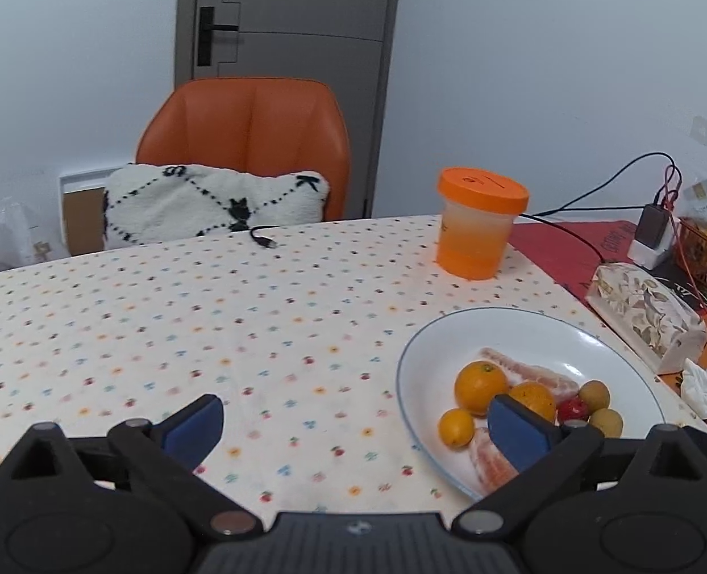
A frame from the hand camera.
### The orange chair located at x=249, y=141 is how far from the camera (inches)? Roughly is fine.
35 inches

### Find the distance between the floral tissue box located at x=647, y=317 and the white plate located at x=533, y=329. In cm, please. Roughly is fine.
14 centimetres

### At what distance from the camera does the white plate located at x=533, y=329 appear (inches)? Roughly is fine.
13 inches

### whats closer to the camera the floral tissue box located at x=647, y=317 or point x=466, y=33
The floral tissue box located at x=647, y=317

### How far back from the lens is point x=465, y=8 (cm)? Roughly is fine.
116 centimetres

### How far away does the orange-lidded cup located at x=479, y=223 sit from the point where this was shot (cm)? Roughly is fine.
43 centimetres

